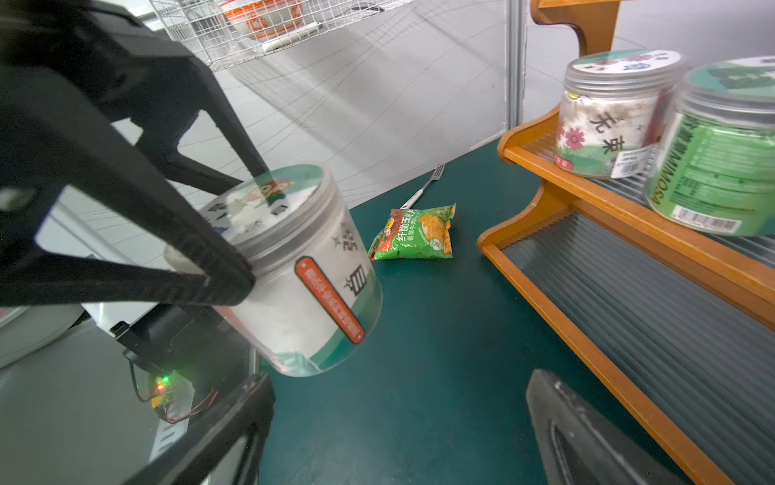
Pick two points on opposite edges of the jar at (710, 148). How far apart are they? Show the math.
Real span ≈ 11.5 cm
Edges: (710, 65), (710, 232)
Span in the image = 232 - 65 = 167 px
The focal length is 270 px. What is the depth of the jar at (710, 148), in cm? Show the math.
Distance = focal length · real span / span in the image = 270 · 11.5 / 167 = 18.6 cm
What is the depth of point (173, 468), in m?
0.06
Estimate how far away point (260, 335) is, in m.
0.13
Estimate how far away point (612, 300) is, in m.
0.34
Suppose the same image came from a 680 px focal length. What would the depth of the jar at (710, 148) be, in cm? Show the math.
Distance = focal length · real span / span in the image = 680 · 11.5 / 167 = 46.8 cm
